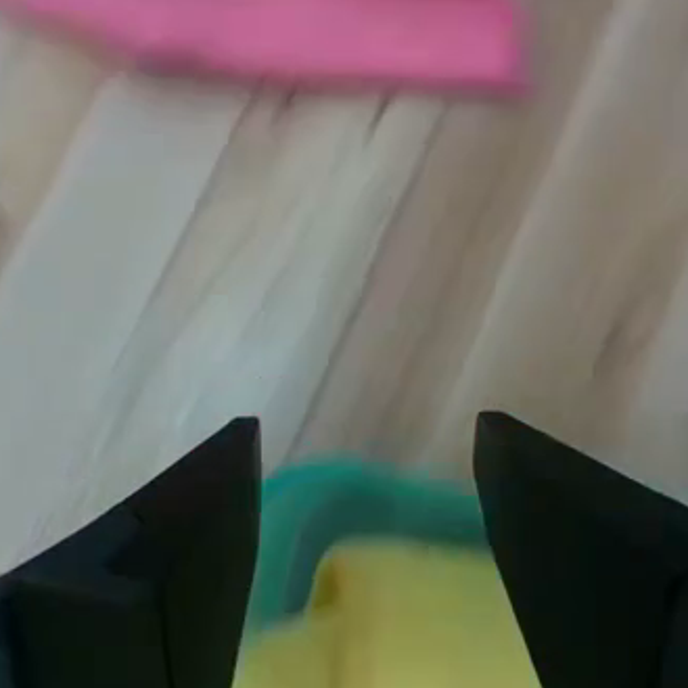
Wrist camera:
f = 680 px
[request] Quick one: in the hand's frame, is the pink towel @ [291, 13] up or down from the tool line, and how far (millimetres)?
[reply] Up: 74 millimetres.
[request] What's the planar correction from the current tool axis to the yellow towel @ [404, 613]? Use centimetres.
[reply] Right: 1.4 centimetres, then down: 6.3 centimetres.
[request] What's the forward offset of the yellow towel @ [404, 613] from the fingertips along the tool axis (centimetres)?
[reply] 3.1 centimetres.
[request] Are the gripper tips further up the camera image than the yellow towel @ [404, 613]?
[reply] Yes.
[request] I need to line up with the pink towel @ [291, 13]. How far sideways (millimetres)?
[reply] Left: 13 millimetres.
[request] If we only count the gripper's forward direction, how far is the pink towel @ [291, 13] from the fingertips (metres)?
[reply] 0.118 metres.
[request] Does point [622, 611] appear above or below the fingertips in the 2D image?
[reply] Below.
